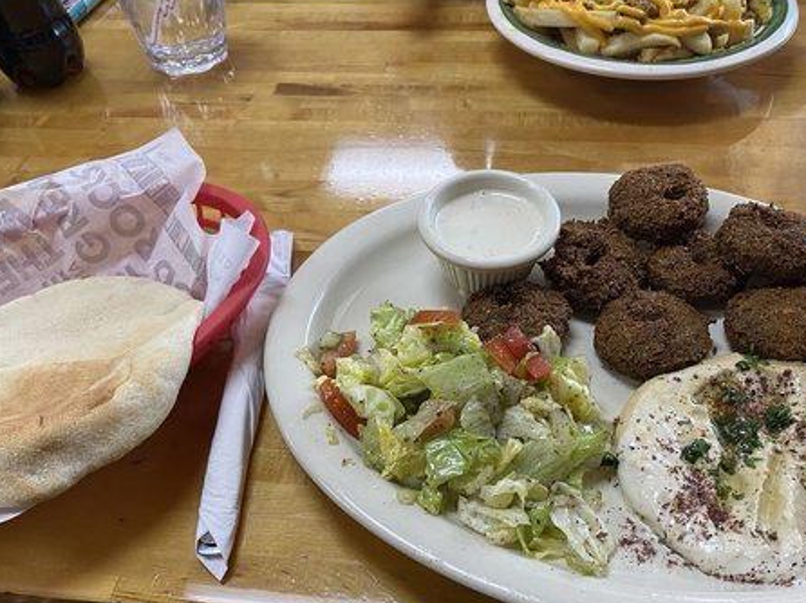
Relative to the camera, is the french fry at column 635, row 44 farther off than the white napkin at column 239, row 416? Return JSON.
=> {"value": true}
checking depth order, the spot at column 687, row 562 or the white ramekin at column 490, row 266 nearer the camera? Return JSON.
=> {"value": "spot at column 687, row 562"}
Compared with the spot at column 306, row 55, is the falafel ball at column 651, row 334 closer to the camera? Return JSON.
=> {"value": true}
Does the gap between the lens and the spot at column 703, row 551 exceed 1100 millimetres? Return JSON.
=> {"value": false}
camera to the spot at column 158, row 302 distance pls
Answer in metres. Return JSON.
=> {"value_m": 0.633}
